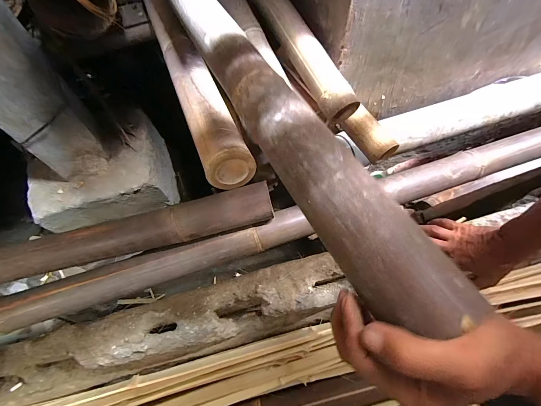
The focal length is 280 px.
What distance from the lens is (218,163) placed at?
19.37 inches

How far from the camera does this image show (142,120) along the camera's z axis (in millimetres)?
1242

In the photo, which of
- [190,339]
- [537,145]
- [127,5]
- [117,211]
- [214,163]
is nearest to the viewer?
[214,163]

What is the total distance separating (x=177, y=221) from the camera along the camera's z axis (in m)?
0.522

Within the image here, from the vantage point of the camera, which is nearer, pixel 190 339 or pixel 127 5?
pixel 190 339

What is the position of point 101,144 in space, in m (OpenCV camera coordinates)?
(-0.624, -0.214, 1.036)

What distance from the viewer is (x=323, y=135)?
28.1 centimetres

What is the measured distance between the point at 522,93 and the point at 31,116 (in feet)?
4.770

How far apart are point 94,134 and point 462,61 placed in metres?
1.206

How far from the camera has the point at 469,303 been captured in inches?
7.40

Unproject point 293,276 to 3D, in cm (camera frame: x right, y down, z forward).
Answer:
(4.7, 14.7, 56.5)

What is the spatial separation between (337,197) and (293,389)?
0.626 meters

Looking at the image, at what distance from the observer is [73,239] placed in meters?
0.525

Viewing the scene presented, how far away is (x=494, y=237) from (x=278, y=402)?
1.888 feet

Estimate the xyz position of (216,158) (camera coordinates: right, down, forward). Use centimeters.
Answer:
(-9.4, -7.7, 48.9)

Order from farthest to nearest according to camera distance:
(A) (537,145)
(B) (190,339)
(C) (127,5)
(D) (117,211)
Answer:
(D) (117,211) → (C) (127,5) → (A) (537,145) → (B) (190,339)

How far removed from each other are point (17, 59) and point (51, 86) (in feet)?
0.357

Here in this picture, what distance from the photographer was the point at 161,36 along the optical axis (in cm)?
70.6

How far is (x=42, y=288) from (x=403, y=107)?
104.2cm

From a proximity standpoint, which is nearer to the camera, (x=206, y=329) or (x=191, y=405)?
(x=206, y=329)

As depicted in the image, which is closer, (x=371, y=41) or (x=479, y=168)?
(x=479, y=168)

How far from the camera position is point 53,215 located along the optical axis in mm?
1028

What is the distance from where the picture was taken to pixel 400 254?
21.0 cm
